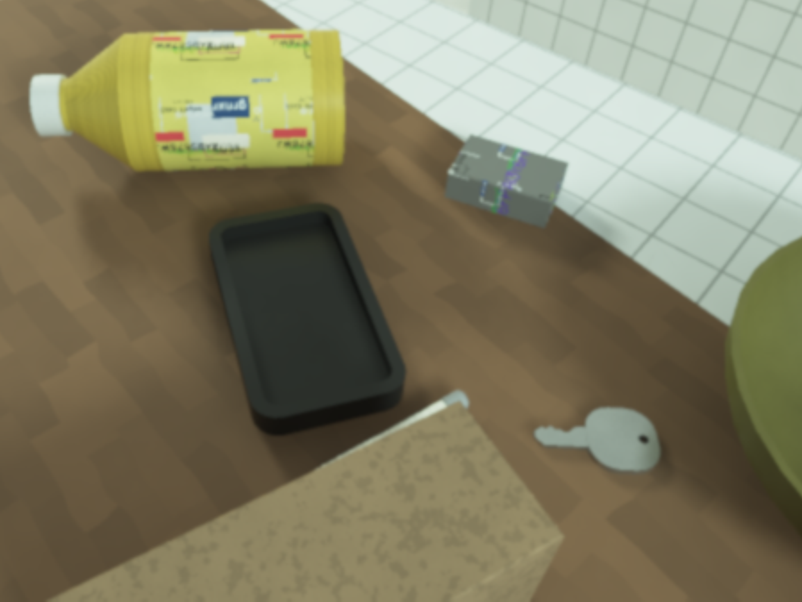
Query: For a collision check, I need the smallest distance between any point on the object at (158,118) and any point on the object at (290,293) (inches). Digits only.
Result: 1
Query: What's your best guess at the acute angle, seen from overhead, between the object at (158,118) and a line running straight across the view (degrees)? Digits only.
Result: 7
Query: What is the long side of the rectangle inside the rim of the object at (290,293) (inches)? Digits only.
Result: 4
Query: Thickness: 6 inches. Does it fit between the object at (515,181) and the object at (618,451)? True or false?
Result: False.
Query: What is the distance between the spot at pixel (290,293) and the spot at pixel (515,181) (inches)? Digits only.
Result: 5
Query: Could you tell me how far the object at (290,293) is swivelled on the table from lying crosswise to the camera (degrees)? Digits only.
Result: 71
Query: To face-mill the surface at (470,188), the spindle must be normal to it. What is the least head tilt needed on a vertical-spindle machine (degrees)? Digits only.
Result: 89
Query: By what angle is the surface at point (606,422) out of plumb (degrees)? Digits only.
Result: 90
